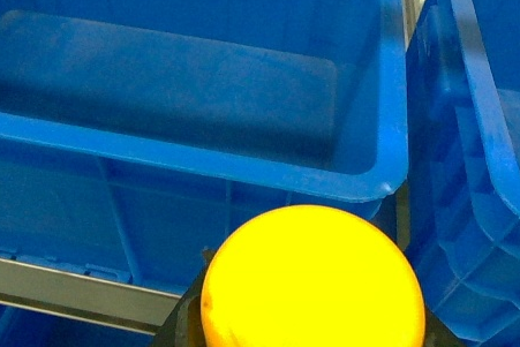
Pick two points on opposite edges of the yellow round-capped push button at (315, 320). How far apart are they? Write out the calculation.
Physical size ≈ 3.5 cm
Endpoints: (206, 342), (421, 299)
Size in pixels = √((421 - 206)² + (342 - 299)²) = 219 px
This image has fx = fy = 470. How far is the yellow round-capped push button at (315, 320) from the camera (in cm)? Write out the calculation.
Depth = focal length · physical size / size in pixels = 470 · 3.5 / 219 = 7.5 cm
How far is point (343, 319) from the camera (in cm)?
7.0
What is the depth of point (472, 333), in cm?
29.6
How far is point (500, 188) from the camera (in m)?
0.210
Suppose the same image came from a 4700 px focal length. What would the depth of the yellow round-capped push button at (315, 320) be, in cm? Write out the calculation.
Depth = focal length · physical size / size in pixels = 4700 · 3.5 / 219 = 75.1 cm
